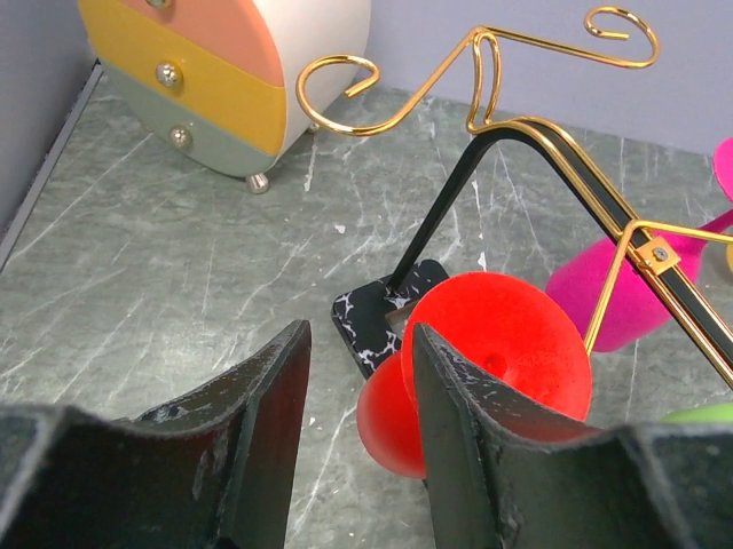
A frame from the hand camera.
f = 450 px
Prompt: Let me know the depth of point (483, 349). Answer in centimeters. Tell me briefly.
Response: Somewhere near 17.5 centimeters.

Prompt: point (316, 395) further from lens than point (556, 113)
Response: nope

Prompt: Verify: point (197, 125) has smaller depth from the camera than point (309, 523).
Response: nope

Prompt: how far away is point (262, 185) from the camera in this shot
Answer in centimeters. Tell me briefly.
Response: 51.6 centimeters from the camera.

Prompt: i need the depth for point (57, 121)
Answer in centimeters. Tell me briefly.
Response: 53.7 centimeters.

